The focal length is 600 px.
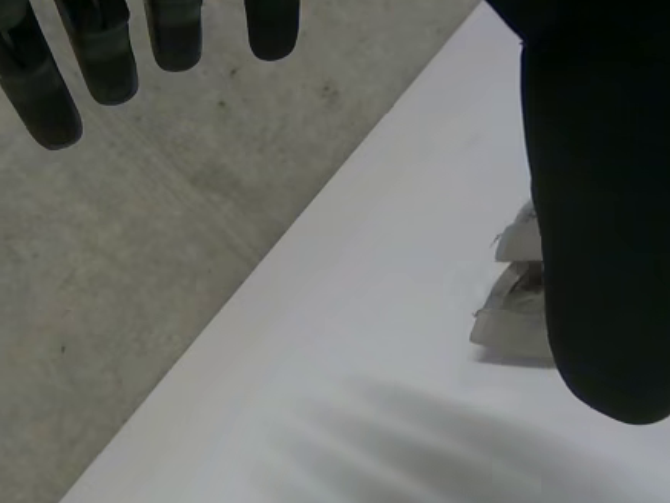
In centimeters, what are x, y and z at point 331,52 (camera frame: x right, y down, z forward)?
(-0.5, -23.8, 74.1)

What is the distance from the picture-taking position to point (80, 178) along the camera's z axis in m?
0.597

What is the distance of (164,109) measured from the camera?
2.102 ft

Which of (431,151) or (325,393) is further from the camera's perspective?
(431,151)

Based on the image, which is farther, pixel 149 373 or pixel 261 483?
pixel 149 373

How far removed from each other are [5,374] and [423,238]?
42.0 centimetres

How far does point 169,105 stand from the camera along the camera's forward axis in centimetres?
64.3

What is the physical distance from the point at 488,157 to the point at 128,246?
1.212 ft

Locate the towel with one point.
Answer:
[518,302]

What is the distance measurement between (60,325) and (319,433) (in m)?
0.351

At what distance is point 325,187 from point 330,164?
3.5 centimetres

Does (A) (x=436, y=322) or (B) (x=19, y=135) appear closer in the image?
(A) (x=436, y=322)

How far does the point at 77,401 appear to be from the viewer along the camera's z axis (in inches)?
23.21

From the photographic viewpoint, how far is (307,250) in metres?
0.609

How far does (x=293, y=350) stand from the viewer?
0.466 meters

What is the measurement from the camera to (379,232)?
0.513 m

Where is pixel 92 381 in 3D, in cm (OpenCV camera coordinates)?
(-24.9, 13.3, 59.8)

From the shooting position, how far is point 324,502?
0.308m
